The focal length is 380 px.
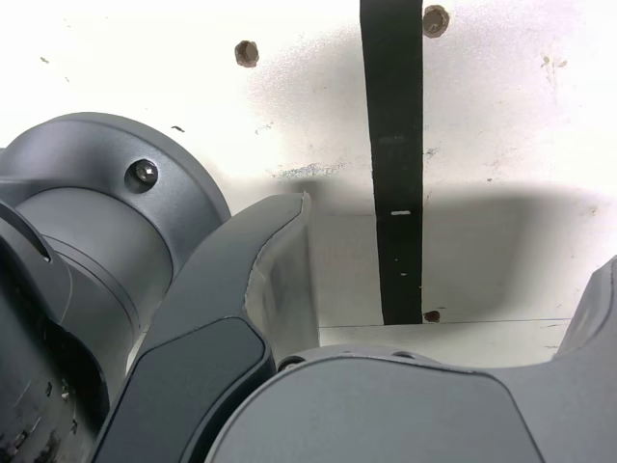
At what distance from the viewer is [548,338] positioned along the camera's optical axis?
195mm

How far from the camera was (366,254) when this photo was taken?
17.6cm

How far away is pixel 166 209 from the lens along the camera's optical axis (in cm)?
15.2

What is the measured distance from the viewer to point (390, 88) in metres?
0.14

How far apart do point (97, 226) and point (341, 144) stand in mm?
96

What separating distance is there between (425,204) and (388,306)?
0.06m

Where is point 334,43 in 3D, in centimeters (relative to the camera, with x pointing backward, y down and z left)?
(-12.8, -6.4, -1.0)

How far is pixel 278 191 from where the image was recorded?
16.1cm

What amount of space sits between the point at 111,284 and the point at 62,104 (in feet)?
0.26

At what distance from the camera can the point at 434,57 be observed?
5.03 inches

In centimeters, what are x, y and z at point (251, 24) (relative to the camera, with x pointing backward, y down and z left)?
(-12.7, -7.1, 1.9)

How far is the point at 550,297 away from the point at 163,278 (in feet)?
0.59

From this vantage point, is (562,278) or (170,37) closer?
(170,37)

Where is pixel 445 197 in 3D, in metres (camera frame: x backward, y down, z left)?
(-0.156, -0.014, -0.058)

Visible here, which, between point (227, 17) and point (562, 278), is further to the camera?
point (562, 278)

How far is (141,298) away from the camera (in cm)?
13.9

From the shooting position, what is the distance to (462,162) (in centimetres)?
14.7

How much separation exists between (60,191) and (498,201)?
0.570 ft

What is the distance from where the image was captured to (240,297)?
0.258ft

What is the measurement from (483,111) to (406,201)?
0.04 meters

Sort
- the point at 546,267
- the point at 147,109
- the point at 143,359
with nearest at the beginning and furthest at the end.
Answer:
the point at 143,359
the point at 147,109
the point at 546,267

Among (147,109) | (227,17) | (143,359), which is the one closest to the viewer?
(143,359)

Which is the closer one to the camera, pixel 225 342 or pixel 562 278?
pixel 225 342
